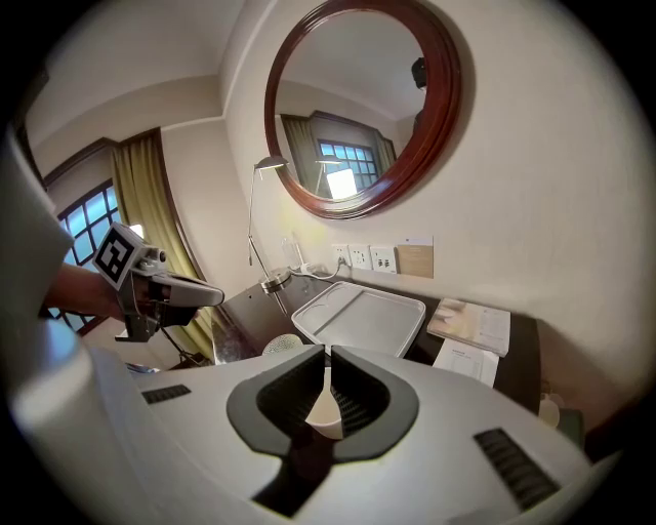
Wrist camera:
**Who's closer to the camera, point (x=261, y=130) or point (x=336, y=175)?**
It looks like point (x=336, y=175) is nearer.

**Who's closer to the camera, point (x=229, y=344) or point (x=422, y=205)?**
It looks like point (x=422, y=205) is nearer.

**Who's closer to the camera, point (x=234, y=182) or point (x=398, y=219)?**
It looks like point (x=398, y=219) is nearer.

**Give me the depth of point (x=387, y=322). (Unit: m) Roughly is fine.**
0.35 m, roughly.

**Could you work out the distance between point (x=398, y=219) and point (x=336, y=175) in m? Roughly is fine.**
Looks like 0.24 m.

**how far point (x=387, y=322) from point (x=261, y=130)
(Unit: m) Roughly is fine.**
1.07 m

